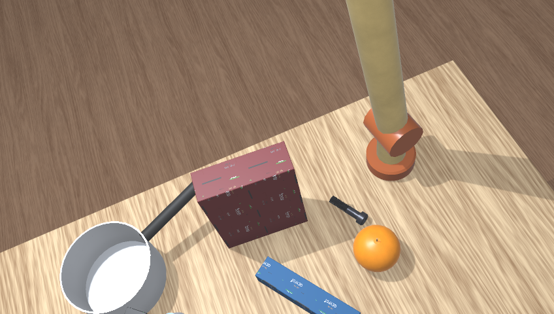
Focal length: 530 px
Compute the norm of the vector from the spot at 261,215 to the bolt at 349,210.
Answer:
18 cm
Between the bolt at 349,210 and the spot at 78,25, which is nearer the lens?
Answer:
the bolt at 349,210
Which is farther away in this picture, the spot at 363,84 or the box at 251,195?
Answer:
the spot at 363,84
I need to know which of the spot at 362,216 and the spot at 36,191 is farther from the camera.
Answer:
the spot at 36,191
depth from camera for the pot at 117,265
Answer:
106 cm
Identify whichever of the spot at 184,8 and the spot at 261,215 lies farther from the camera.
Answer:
the spot at 184,8
